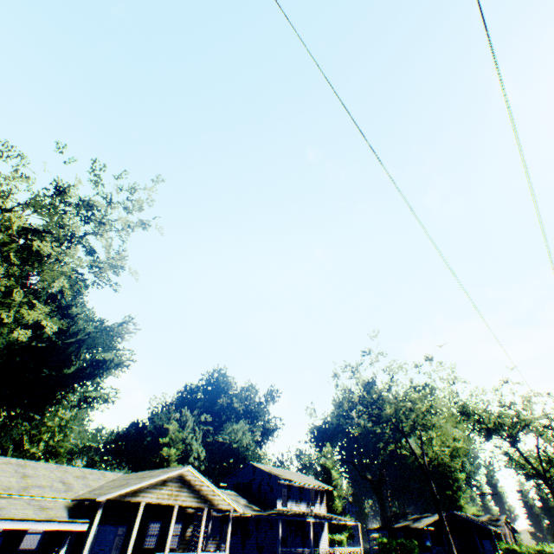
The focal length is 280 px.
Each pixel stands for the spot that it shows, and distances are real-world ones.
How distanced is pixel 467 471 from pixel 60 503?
9518 cm

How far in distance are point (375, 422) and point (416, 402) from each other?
6.25m

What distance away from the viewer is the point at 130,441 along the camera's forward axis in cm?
5244

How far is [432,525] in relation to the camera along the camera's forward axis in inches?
1919

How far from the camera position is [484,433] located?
162 ft

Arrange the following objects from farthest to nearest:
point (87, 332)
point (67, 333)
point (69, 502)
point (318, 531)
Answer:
point (87, 332)
point (67, 333)
point (318, 531)
point (69, 502)

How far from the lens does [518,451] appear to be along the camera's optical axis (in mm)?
49750

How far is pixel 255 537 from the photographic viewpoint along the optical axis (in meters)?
30.0

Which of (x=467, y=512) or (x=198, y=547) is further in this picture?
(x=467, y=512)

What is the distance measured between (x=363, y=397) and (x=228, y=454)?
29.8 m

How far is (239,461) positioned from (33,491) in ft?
139

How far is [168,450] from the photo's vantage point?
41094 mm

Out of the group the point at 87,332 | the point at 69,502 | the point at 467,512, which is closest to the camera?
the point at 69,502

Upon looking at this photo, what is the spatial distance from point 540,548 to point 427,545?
2252cm

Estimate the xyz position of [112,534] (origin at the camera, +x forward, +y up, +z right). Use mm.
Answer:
(19000, -17664, -11311)

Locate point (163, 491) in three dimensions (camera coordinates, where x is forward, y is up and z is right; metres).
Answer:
(19.00, -14.70, -7.81)

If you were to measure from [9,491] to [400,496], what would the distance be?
94105 millimetres

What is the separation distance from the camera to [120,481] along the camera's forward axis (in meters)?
20.6

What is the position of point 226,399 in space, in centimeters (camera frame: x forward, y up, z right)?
(5969, -2639, -1091)

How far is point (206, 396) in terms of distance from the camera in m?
61.0

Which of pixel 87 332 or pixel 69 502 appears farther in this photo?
pixel 87 332

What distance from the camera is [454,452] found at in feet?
114

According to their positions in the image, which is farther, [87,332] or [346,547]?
[87,332]
